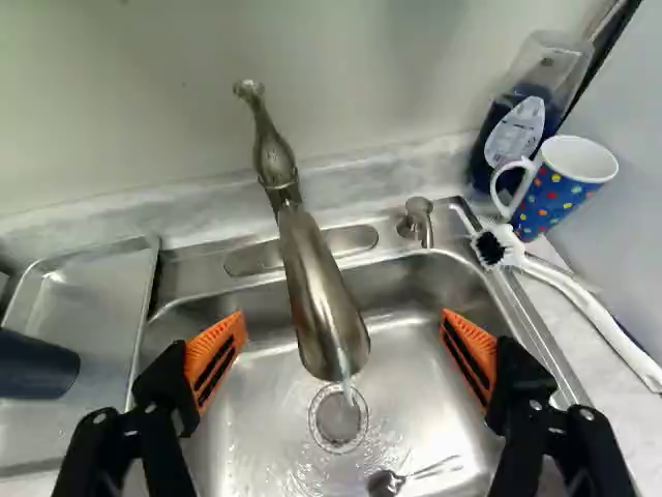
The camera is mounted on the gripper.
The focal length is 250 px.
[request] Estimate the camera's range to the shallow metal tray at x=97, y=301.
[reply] Around 0.386 meters.
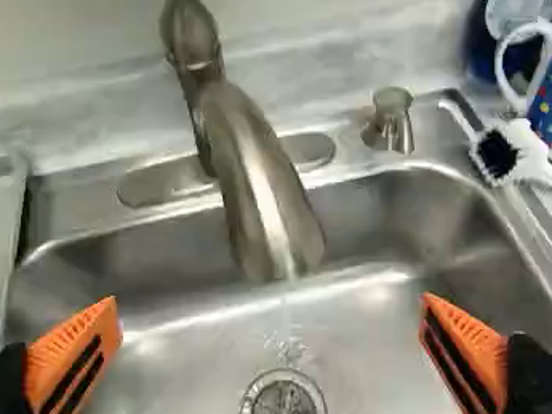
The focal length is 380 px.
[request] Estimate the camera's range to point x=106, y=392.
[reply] Around 0.492 meters.
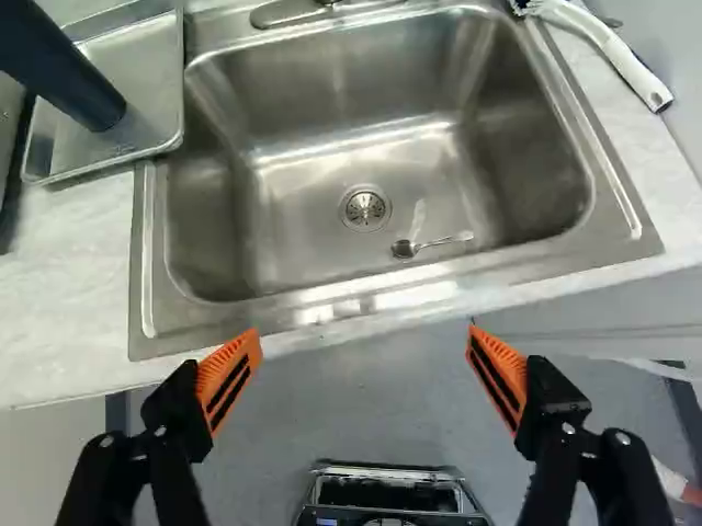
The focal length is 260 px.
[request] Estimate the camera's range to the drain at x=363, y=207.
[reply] Around 0.555 meters.
